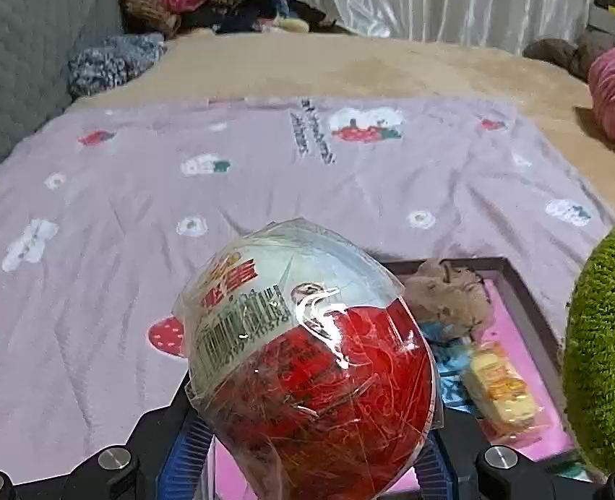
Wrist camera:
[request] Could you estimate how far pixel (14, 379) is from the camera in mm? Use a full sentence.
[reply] From where the picture was taken, pixel (14, 379) is about 330 millimetres away.
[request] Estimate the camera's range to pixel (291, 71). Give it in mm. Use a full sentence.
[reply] The range from the camera to pixel (291, 71) is 1050 millimetres.
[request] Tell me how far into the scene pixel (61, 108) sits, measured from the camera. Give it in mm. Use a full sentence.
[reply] Along the camera's viewing axis, pixel (61, 108) is 964 millimetres out.
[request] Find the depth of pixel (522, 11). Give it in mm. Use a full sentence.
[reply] The photo places pixel (522, 11) at a depth of 2344 millimetres.
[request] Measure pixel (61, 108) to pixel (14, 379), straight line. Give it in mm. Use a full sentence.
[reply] Going straight from pixel (61, 108) to pixel (14, 379) covers 866 millimetres.
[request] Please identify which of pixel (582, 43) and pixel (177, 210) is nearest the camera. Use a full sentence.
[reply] Comparing pixel (582, 43) with pixel (177, 210), the nearer to the camera is pixel (177, 210).
